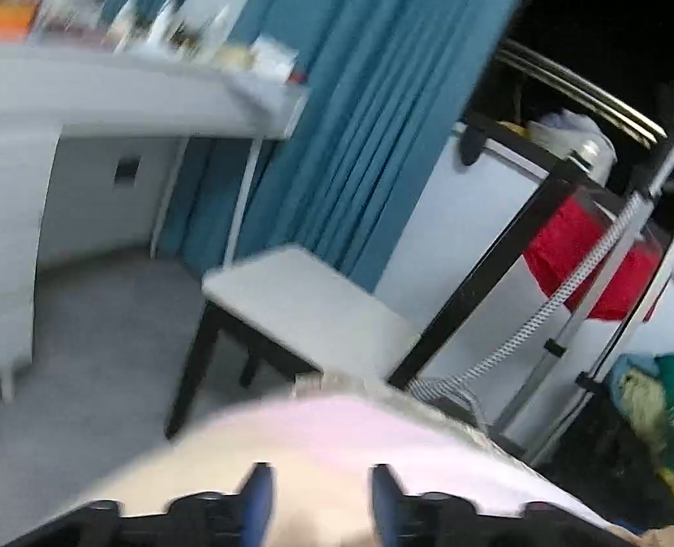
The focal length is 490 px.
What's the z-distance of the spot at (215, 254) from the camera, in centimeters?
It's 177.6 centimeters away.

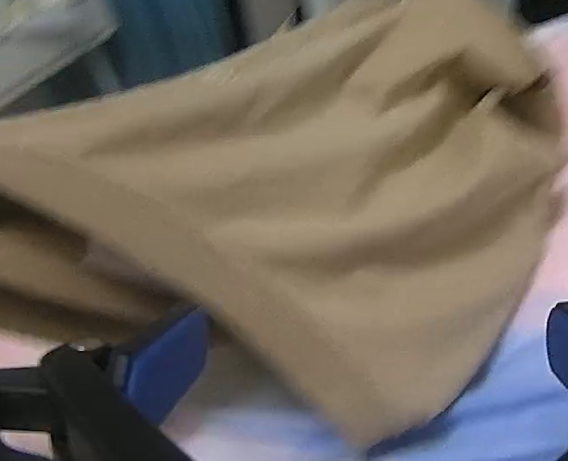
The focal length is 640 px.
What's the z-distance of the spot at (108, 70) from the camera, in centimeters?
It's 195.1 centimeters away.

